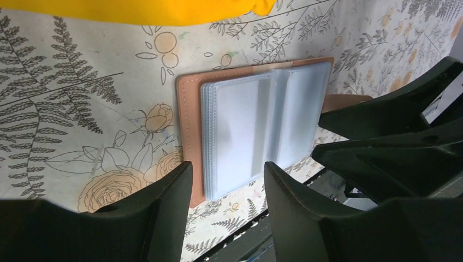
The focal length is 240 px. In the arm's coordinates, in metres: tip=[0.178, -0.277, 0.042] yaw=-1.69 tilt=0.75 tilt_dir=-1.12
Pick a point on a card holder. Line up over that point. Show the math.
Card holder: pixel (261, 108)
Spot straight below the gripper: (205, 145)
Error right in the image ≈ 0.049 m
Error up in the image ≈ 0.018 m
Image right, in the arm's axes = (cos(yaw), sin(yaw)) = (cos(-1.69), sin(-1.69)) = (-0.119, -0.993)
Image up, in the arm's axes = (-sin(yaw), cos(yaw)) = (0.993, -0.119)
Move = error right × image right + error up × image up = 0.049 × (-0.119, -0.993) + 0.018 × (0.993, -0.119) = (0.012, -0.051) m
New position = tip + move = (0.178, -0.277) + (0.012, -0.051) = (0.190, -0.328) m
Length of the move = √(0.012² + (-0.051)²) = 0.052 m
Lined up before the move (within 0.02 m)? 0.052 ≥ 0.02, so no
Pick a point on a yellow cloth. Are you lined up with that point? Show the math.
Yellow cloth: pixel (137, 12)
Spot straight below the gripper: (205, 145)
Error right in the image ≈ -0.039 m
Error up in the image ≈ 0.086 m
Image right, in the arm's axes = (cos(yaw), sin(yaw)) = (cos(-1.69), sin(-1.69)) = (-0.119, -0.993)
Image up, in the arm's axes = (-sin(yaw), cos(yaw)) = (0.993, -0.119)
Move = error right × image right + error up × image up = -0.039 × (-0.119, -0.993) + 0.086 × (0.993, -0.119) = (0.090, 0.028) m
New position = tip + move = (0.178, -0.277) + (0.090, 0.028) = (0.268, -0.249) m
Length of the move = √(0.090² + 0.028²) = 0.094 m
Lined up (within 0.02 m)? 0.094 ≥ 0.02, so no
